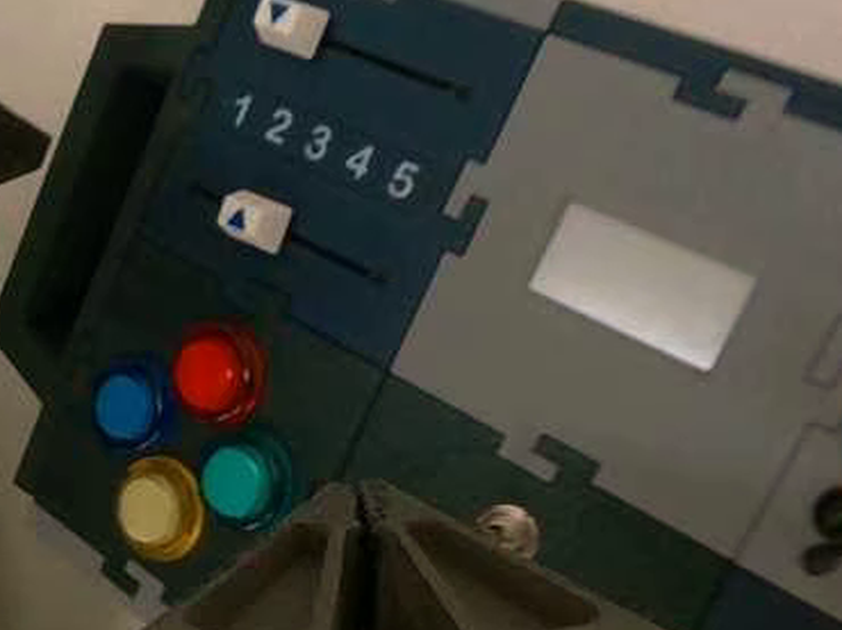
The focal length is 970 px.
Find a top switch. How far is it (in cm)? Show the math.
Position in the image: (292, 21)
Endpoints: (253, 14), (323, 37)
Size in the image = √((323 - 253)² + (37 - 14)²) = 74 px
Actual size ≈ 2.2 cm
Distance from the camera = focal length · actual size / size in the image = 970 · 2.2 / 74 = 28.8 cm
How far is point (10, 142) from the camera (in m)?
0.291
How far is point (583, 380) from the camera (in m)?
0.254
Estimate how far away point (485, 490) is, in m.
0.265
